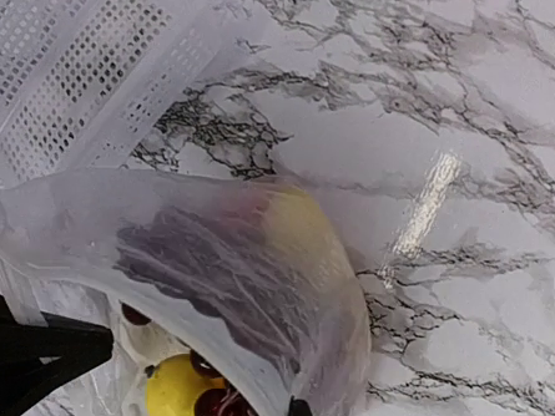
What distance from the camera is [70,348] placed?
0.503ft

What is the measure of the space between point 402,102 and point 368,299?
15.8cm

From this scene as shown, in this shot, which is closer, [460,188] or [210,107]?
[460,188]

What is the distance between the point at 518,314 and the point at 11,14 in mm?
566

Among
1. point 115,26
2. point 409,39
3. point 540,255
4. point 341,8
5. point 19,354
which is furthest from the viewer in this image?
point 115,26

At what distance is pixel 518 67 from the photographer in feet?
1.006

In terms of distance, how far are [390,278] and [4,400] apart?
0.876ft

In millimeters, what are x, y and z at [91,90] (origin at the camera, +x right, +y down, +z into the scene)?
(-200, -127, 423)

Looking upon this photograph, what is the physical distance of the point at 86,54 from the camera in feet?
1.423

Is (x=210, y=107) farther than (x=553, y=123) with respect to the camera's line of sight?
Yes

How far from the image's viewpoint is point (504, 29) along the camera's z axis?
0.313m

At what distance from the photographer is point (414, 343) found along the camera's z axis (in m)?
0.305

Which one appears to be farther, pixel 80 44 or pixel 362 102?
pixel 80 44

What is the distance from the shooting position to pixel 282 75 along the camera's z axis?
1.196ft

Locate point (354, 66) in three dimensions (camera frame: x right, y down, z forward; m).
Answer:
(0.066, -0.119, 0.347)

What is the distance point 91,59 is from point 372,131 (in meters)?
0.316

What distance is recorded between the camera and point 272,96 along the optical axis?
0.365 metres

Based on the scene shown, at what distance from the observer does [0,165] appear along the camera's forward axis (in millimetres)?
450

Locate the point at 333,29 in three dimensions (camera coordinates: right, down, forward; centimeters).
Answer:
(5.0, -15.8, 35.7)

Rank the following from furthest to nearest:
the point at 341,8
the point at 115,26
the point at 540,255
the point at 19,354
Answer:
the point at 115,26 > the point at 341,8 > the point at 540,255 > the point at 19,354

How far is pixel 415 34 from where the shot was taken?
33.5 centimetres

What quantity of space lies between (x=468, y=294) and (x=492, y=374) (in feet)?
0.217

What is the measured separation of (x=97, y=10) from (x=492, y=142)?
0.440m
